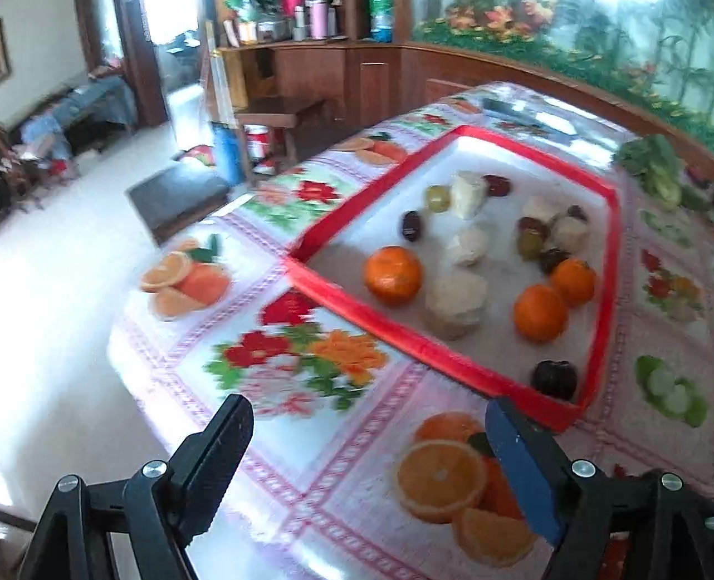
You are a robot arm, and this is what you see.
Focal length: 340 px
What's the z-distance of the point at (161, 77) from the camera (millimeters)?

Somewhere near 2552 mm.

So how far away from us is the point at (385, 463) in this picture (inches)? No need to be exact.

Roughly 6 in from the viewpoint.

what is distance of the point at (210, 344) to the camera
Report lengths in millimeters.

Maybe 196 mm.

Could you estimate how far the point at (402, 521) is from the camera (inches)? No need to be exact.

The depth is 5 in.

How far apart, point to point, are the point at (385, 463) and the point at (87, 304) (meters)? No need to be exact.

approx 1.62 m

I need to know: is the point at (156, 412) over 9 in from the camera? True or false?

False

